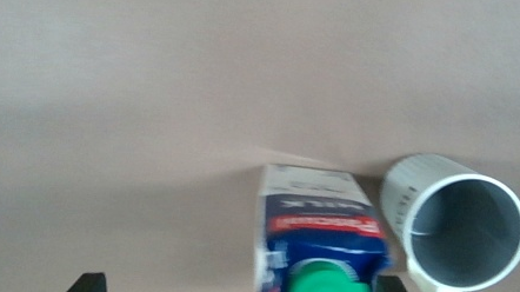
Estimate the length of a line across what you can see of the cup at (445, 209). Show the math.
True size ≈ 11.3 cm
Endpoints: (412, 156), (493, 283)
Size in the image = √((493 − 412)² + (283 − 156)²) = 151 px
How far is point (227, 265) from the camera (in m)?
0.414
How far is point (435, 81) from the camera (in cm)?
38.8
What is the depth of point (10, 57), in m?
0.398
